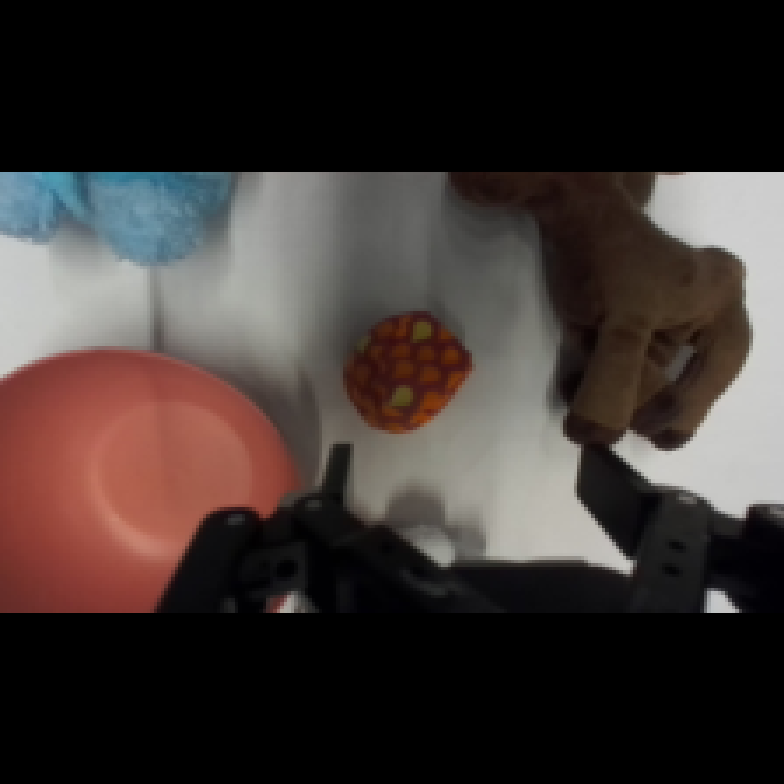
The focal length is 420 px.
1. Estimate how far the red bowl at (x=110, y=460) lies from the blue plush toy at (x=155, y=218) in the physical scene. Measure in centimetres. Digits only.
16.1
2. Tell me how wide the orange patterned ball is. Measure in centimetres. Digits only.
6.4
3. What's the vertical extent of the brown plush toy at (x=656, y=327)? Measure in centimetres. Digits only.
6.0
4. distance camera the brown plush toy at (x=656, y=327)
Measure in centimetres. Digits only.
22.2
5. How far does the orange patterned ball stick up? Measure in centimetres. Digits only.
5.1
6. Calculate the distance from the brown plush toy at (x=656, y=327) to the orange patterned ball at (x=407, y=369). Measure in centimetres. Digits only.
13.2
